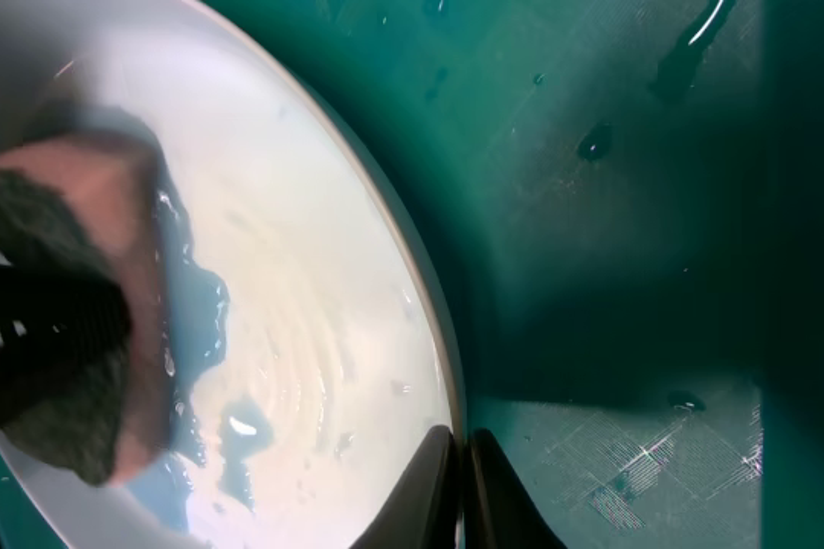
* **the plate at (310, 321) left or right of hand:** Left.
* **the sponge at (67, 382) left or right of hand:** Left.
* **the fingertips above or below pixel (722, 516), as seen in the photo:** Above.
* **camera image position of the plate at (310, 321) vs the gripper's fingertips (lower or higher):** Higher.
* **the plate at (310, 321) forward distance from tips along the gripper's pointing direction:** 3.4 cm.
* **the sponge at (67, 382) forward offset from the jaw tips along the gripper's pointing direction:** 3.4 cm.
